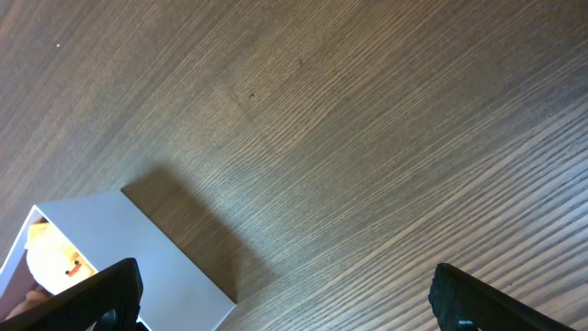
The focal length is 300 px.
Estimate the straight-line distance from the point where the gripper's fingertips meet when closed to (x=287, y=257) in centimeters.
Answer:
20.6

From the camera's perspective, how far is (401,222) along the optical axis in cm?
26.0

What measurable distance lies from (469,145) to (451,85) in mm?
52

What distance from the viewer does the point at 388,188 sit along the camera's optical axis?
26.2 cm

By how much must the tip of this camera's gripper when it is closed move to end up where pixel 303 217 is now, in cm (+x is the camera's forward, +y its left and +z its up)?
(19.1, -1.2, -1.6)

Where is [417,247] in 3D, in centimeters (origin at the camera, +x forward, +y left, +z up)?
(25.8, -11.0, -7.2)

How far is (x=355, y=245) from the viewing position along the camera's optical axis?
0.273 m

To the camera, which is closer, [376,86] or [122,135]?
[376,86]

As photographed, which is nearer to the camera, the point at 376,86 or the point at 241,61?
the point at 376,86

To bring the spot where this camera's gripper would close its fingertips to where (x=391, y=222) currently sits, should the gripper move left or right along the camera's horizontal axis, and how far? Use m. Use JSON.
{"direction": "right", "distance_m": 0.089}

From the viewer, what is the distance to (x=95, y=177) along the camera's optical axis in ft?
1.174

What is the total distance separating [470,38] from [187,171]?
28.9 centimetres

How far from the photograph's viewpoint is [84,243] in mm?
258

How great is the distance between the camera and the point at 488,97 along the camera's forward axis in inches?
9.26

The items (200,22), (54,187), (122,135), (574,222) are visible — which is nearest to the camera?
(574,222)

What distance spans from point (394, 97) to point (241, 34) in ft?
0.522

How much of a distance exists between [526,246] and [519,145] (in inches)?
3.17

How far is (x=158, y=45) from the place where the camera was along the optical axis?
0.320 meters

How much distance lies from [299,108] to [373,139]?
0.242 feet

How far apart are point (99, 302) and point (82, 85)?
0.371 metres

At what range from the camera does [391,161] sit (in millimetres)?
259

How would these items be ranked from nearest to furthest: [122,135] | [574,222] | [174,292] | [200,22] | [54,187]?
1. [574,222]
2. [174,292]
3. [200,22]
4. [122,135]
5. [54,187]

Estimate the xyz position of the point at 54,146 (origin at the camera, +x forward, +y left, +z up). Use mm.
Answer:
(374, 300, 22)

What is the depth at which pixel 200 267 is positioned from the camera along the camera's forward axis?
32.2 centimetres

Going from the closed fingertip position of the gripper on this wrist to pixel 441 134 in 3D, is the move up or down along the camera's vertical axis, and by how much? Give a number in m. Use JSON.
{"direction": "up", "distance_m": 0.059}

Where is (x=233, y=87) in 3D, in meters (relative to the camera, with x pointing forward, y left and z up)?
(0.298, 0.057, 0.076)
